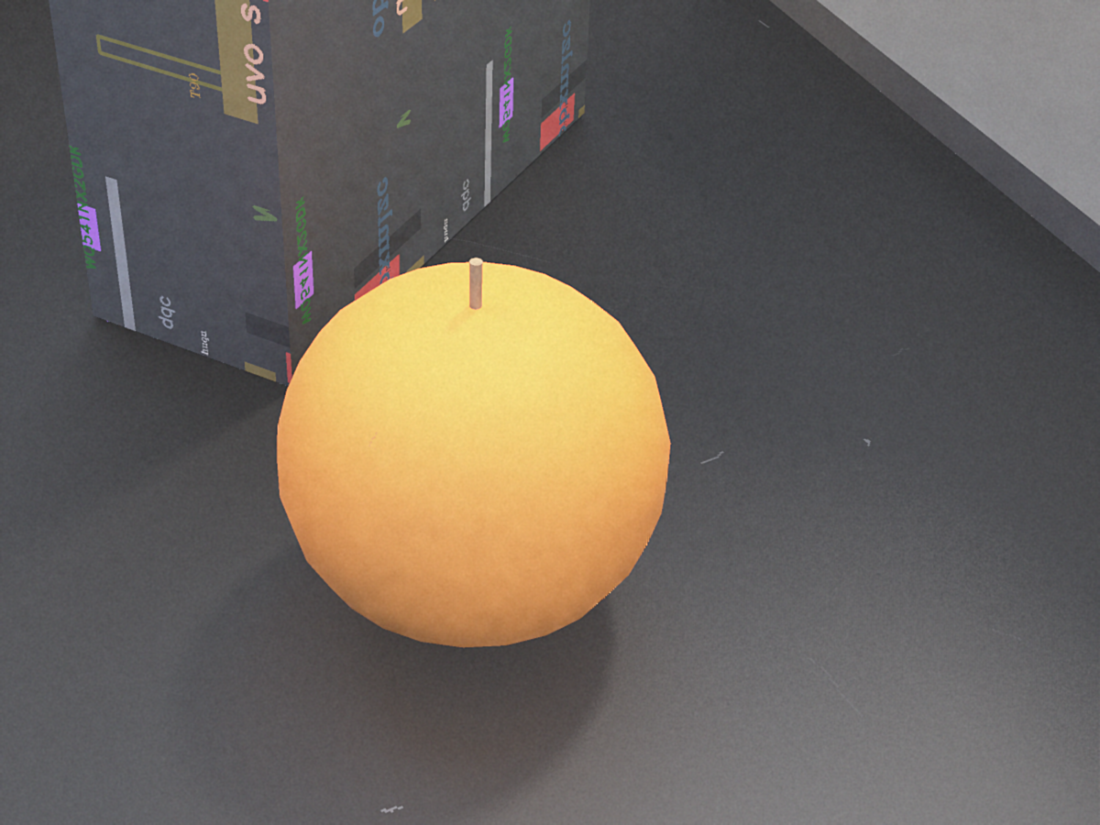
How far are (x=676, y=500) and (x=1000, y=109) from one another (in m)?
0.198

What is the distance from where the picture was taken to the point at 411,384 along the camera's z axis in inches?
13.81

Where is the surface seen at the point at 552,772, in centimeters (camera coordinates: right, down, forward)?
(0.0, 7.0, 36.8)

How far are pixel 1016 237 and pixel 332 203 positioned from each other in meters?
0.198

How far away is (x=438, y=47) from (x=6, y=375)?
134 mm

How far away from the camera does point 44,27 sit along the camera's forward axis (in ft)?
1.989

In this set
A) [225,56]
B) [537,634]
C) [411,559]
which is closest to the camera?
[411,559]

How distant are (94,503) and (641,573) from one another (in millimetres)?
124

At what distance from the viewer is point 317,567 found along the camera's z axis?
14.72 inches

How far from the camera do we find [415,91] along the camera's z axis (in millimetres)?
470

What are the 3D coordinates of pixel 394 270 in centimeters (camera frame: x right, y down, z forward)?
(-4.0, -3.7, 49.0)

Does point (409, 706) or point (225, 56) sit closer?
point (409, 706)

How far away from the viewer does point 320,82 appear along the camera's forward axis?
1.400 ft

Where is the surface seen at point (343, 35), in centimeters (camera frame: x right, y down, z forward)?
(-4.7, -8.6, 42.9)

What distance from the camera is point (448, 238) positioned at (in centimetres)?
51.4

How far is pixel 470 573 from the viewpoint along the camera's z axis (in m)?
0.352

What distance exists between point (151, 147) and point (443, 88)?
0.082 metres

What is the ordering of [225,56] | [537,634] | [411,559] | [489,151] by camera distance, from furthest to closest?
[489,151] > [225,56] > [537,634] > [411,559]

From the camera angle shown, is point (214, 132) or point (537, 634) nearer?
point (537, 634)

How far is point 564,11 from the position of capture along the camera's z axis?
0.536 m

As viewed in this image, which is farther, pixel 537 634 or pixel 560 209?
pixel 560 209

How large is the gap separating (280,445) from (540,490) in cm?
5.8

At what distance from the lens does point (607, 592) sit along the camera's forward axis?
375mm
